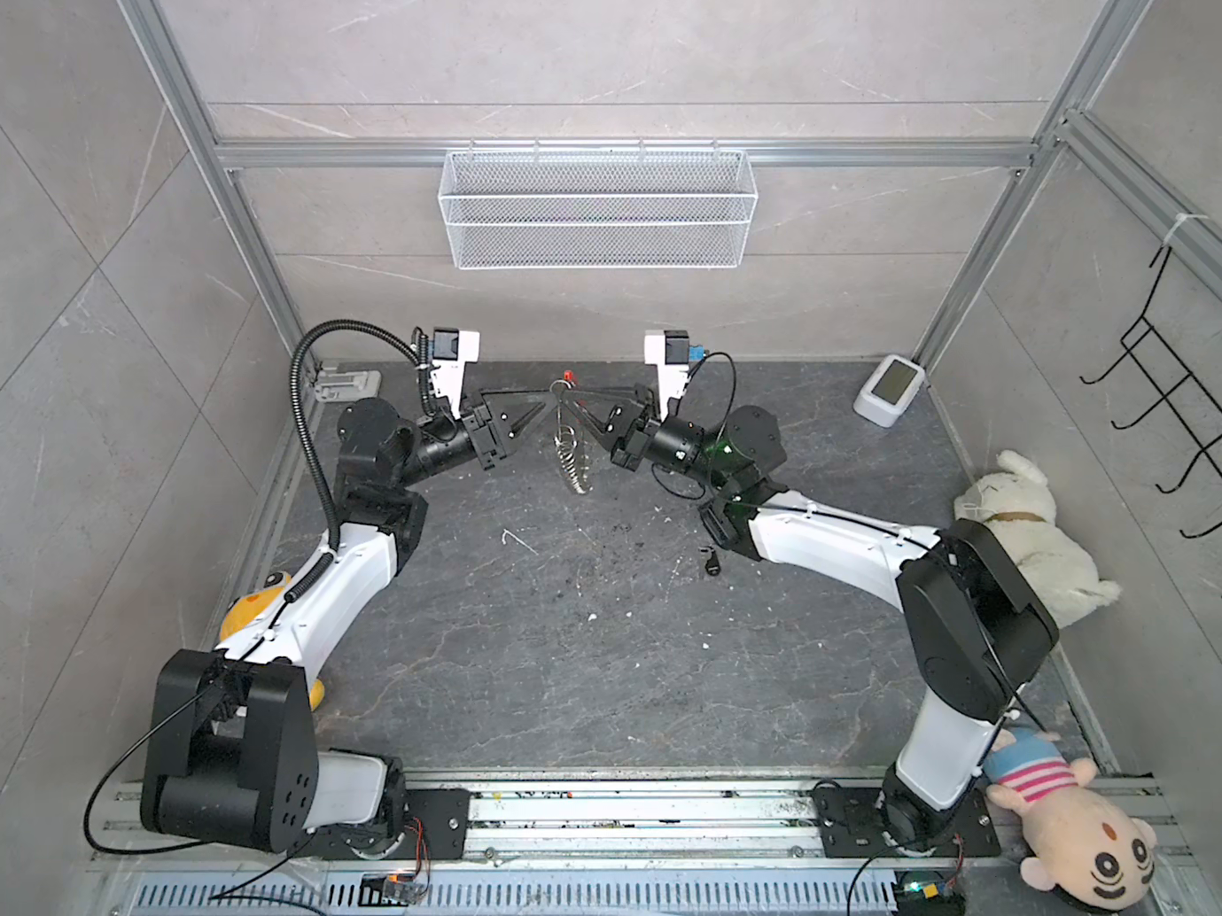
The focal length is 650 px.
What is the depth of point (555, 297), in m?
1.160
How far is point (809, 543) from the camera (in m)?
0.605
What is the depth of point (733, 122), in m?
0.923
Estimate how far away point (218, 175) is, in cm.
94.3
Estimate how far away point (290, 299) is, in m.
1.150
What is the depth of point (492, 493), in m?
1.047
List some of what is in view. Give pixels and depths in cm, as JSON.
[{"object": "white wire mesh basket", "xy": [494, 216], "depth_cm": 96.3}, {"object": "small silver metal pin", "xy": [506, 531], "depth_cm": 100.2}, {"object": "white digital timer device", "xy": [883, 398], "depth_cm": 113.0}]
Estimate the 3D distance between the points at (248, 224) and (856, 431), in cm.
106.3
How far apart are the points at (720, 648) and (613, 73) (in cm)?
79.3
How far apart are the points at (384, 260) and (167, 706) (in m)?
0.815
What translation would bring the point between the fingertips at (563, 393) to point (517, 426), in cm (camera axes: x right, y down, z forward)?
-5.1, 3.6, 1.9
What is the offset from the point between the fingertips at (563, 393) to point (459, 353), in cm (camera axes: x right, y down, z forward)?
-10.4, -4.0, -4.2
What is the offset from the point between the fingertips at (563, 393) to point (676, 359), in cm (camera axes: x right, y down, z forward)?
11.8, -3.4, -3.1
